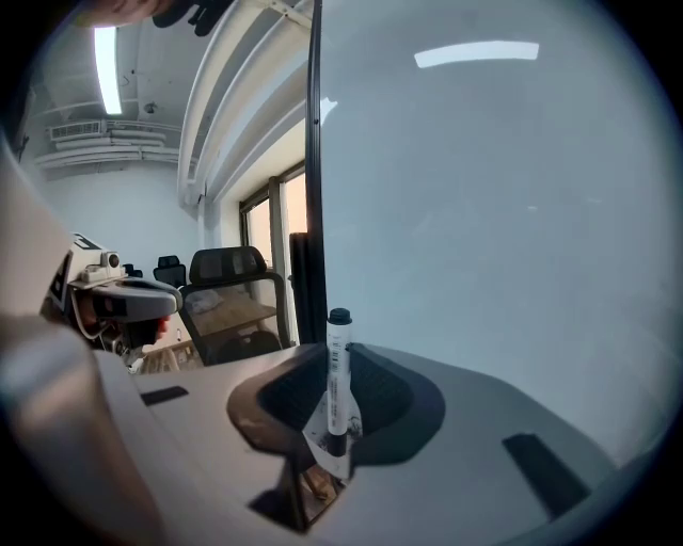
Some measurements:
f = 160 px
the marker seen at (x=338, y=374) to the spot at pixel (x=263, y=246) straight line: 1.79 meters
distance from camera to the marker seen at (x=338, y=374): 0.10 meters
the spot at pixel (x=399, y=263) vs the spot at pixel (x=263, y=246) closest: the spot at pixel (x=399, y=263)
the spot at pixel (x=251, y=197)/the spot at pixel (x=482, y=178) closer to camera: the spot at pixel (x=482, y=178)
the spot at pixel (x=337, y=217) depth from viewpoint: 0.13 meters
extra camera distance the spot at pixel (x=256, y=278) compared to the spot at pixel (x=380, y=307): 0.65 meters
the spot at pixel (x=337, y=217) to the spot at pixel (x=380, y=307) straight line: 0.08 meters
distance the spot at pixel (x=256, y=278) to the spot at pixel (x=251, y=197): 1.38 meters
